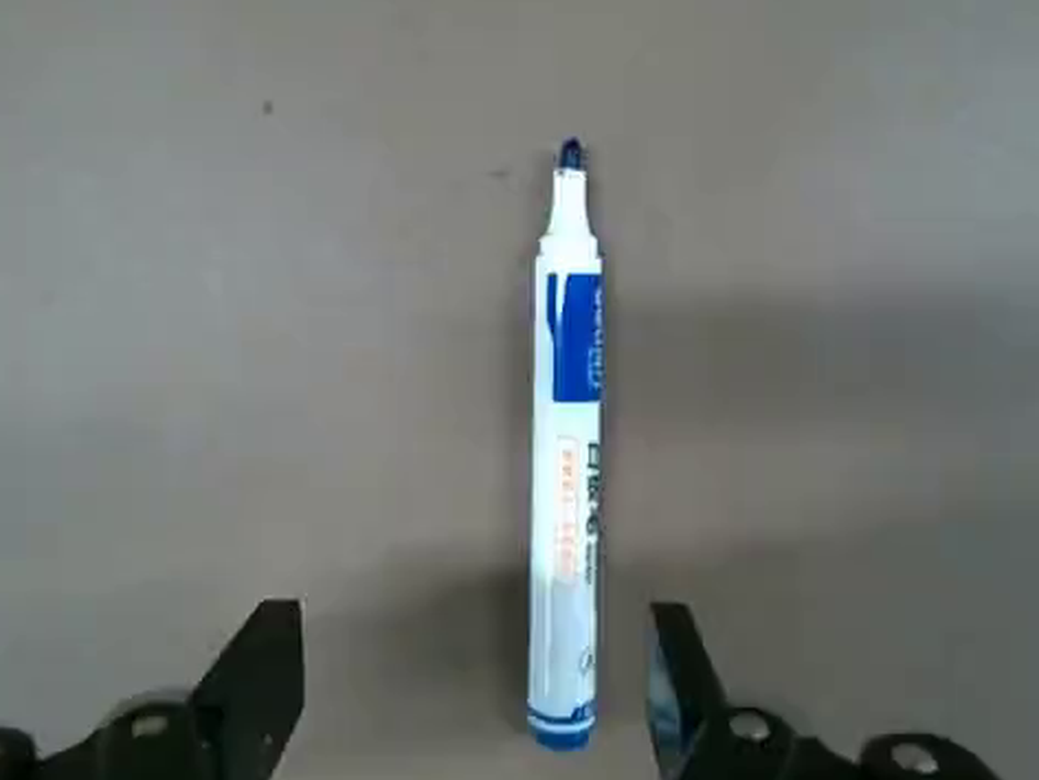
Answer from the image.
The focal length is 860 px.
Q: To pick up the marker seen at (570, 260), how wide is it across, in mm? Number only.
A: 14
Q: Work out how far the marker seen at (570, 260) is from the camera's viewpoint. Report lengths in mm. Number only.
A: 185
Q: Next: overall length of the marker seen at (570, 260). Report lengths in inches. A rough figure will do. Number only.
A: 5
